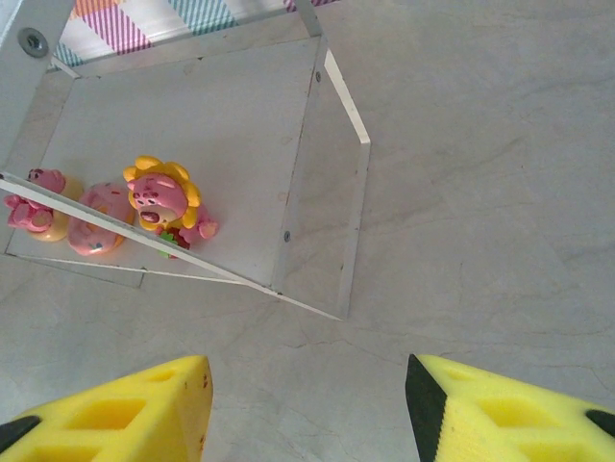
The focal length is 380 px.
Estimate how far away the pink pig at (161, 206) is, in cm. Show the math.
Actual span ≈ 5.5 cm
Edge pixels: (132, 180), (197, 237)
Span in the image = √((197 - 132)² + (237 - 180)²) = 86 px
Distance = focal length × actual span / span in the image = 380 × 5.5 / 86 = 24.3 cm
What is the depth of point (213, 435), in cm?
39.2
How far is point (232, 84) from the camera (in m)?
0.311
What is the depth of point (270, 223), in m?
0.254
